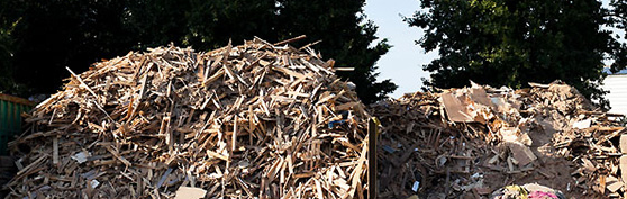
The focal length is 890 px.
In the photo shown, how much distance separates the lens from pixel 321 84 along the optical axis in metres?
14.2

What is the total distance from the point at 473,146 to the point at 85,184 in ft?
21.0

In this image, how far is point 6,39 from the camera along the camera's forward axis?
23430mm

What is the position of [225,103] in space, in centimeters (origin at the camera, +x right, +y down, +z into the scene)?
(-141, 7, 1424)

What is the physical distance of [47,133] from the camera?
47.0 ft

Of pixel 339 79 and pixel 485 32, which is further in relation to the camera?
pixel 485 32

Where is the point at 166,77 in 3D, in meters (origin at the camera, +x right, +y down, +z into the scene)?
(-2.42, -0.37, 14.71)

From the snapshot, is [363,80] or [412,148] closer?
[412,148]

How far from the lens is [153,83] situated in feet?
48.0

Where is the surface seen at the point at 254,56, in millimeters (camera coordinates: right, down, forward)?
(-992, -719, 14944)

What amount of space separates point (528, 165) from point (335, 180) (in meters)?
3.53

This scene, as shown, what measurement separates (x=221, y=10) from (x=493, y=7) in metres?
7.87

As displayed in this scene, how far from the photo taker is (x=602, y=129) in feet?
48.9

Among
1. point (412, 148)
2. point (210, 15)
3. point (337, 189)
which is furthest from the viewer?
point (210, 15)

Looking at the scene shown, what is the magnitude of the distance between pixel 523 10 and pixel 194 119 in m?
14.1

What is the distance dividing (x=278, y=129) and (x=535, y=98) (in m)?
5.55

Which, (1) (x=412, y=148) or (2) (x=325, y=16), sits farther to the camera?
(2) (x=325, y=16)

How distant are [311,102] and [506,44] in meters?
12.7

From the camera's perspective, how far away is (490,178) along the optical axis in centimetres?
1446

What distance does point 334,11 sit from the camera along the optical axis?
2401cm

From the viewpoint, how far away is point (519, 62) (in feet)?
82.6

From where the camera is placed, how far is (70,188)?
13678 millimetres

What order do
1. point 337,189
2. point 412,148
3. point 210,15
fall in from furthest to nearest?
1. point 210,15
2. point 412,148
3. point 337,189
